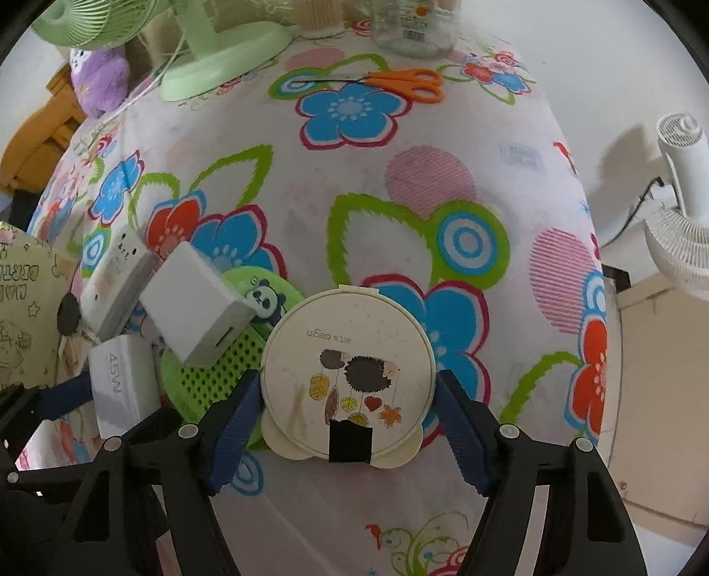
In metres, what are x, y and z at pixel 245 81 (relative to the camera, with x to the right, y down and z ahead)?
(-0.105, -0.206, 0.206)

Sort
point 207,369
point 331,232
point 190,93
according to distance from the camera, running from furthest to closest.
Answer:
point 190,93, point 331,232, point 207,369

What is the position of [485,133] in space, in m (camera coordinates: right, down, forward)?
(0.094, -0.112, 0.164)

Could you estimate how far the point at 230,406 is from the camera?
82mm

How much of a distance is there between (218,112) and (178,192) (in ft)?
0.294

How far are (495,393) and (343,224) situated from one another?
0.116 metres

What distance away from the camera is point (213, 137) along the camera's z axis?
0.182 m

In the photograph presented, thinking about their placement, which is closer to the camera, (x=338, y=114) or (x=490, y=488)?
(x=490, y=488)

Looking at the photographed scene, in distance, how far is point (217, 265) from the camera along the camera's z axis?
0.147 metres

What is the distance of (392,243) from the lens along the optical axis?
0.467 feet

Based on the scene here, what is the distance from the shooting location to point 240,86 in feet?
0.668

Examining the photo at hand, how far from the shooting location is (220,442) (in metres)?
0.065

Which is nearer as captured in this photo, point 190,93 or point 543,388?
point 543,388

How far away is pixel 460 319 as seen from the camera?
0.129 metres

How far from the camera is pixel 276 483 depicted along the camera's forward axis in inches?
4.35

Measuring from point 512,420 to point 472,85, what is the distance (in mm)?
255

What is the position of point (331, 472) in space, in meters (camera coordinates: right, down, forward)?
(-0.011, 0.086, 0.111)

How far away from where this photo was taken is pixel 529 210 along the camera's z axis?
0.472ft

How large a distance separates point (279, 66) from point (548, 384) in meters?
0.334

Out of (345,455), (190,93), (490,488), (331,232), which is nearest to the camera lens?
(490,488)

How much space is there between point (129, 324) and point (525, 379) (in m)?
0.237

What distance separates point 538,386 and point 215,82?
1.204 feet
